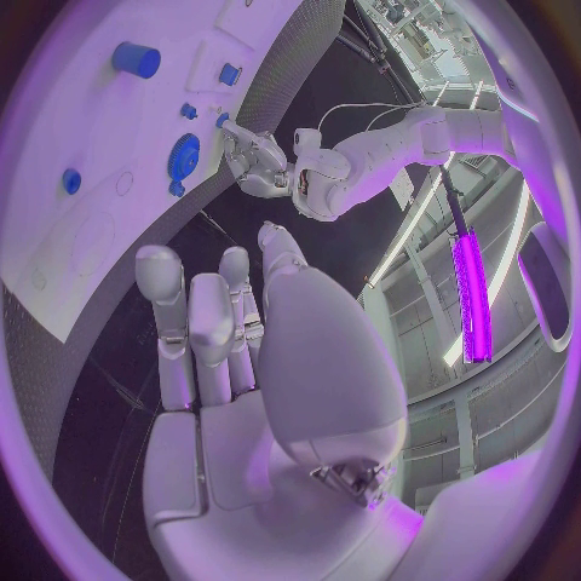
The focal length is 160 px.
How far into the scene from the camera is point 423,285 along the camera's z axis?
78.33 inches

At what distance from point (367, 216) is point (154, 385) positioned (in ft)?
4.838

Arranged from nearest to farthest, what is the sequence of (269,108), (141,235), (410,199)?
(141,235)
(269,108)
(410,199)

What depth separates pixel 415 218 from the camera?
195.3 cm

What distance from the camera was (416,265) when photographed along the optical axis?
2.143 m

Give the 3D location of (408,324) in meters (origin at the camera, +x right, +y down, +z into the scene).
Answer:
(2.374, 0.538, 2.585)

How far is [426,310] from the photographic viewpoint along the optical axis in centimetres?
231.6

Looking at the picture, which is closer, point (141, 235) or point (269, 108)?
point (141, 235)

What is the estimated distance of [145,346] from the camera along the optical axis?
57.5 centimetres

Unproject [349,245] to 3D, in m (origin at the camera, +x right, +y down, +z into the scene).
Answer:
(0.466, -0.261, 1.114)

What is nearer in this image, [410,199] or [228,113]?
[228,113]

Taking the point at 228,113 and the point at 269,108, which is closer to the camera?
the point at 228,113

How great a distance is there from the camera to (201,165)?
26.1 cm

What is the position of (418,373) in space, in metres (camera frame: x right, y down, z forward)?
(2.306, 1.156, 2.129)

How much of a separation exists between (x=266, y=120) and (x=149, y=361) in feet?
2.997

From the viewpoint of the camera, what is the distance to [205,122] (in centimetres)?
18.6

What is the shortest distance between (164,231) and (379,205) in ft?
4.011

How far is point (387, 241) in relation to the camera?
3.614 ft

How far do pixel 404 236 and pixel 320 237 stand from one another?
2020 millimetres

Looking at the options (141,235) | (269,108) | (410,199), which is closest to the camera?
(141,235)

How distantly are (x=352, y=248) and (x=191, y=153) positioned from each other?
1.141 metres

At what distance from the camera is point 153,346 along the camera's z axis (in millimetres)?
605

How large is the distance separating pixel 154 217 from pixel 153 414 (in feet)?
2.326
